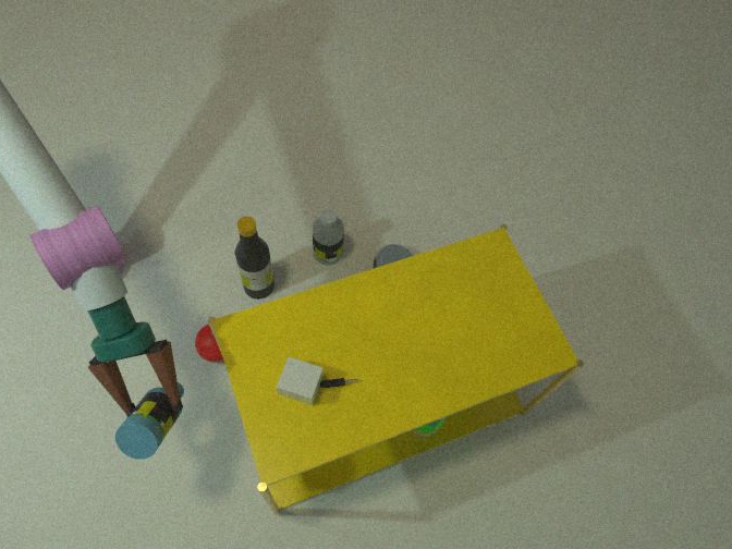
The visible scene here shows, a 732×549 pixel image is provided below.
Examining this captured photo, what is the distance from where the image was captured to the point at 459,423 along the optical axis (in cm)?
110.3

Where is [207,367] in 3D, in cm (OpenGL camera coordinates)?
(-29.0, -17.1, -113.1)

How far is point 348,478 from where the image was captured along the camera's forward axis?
41.24 inches

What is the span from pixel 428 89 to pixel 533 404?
79.6 cm

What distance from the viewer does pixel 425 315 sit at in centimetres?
90.0

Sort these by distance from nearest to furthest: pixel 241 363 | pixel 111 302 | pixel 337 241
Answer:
pixel 111 302 → pixel 241 363 → pixel 337 241

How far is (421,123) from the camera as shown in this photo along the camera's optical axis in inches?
56.12

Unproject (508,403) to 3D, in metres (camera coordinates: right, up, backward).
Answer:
(0.261, -0.237, -1.125)

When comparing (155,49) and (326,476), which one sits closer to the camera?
(326,476)

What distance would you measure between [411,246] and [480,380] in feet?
1.54

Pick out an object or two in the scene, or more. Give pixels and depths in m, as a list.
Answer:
- block (300,380): 0.810 m
- bottle (147,424): 0.749 m

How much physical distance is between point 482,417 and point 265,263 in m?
0.48

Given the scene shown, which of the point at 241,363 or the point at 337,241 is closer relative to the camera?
the point at 241,363

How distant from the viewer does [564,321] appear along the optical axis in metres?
1.22

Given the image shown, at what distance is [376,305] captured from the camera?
902 mm

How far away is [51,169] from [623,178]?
1169 mm

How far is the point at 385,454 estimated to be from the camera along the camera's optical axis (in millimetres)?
1069

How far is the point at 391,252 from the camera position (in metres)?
1.23
